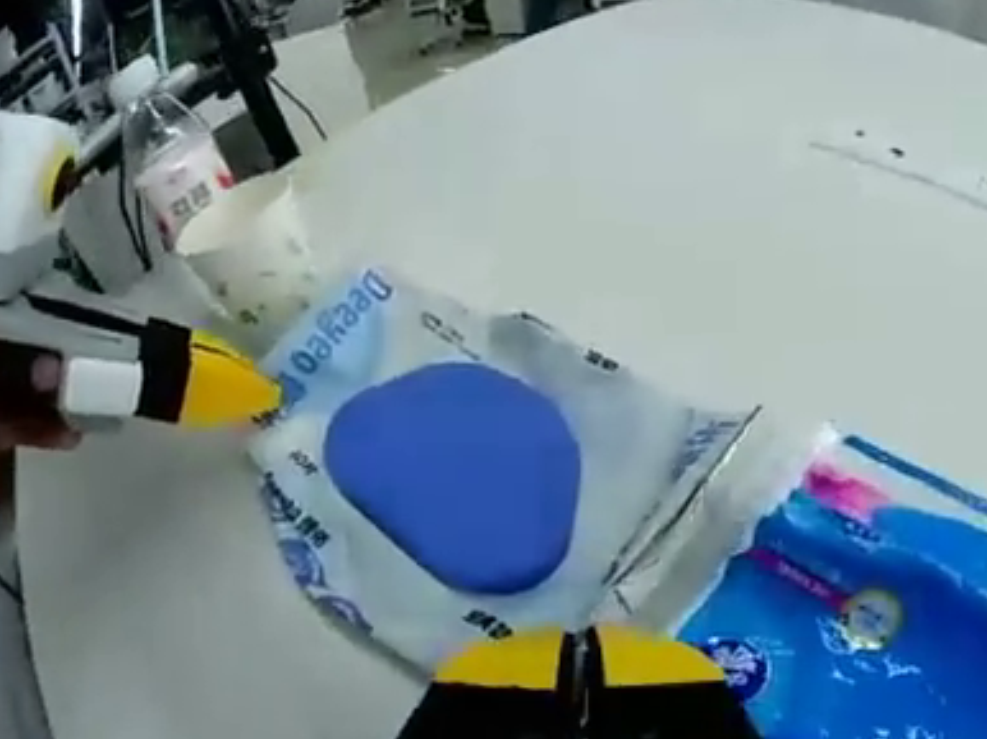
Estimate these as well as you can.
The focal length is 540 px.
### Wider than 0.2 m? I mean the blue sponge.
a: No
b: Yes
a: No

### Need the closer of the blue sponge and the blue tissue pack at [911, 632] to the camera.
a: the blue sponge
b: the blue tissue pack
b: the blue tissue pack

